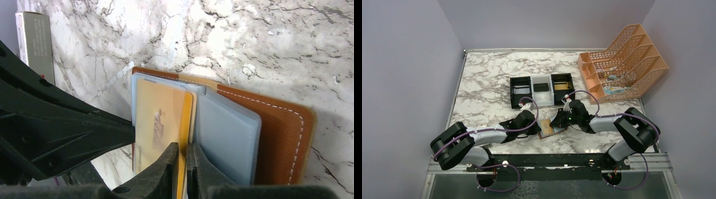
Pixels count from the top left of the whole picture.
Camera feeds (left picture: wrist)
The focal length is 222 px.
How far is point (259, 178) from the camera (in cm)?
12.2
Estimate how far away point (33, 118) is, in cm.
15.6
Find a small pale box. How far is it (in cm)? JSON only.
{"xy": [35, 42], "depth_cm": 33.7}
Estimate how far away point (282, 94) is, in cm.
11.0
